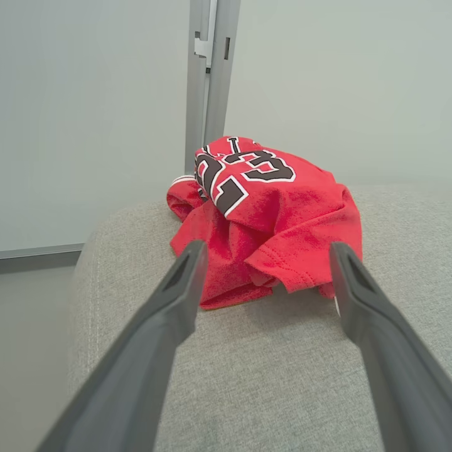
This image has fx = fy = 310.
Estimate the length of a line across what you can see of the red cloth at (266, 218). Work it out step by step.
Actual span ≈ 15.6 cm
Endpoints: (181, 226), (357, 210)
Apparent span = √((357 - 181)² + (226 - 210)²) = 177 px
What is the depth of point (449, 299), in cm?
28.5
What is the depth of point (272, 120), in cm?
65.1
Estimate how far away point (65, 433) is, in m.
0.052
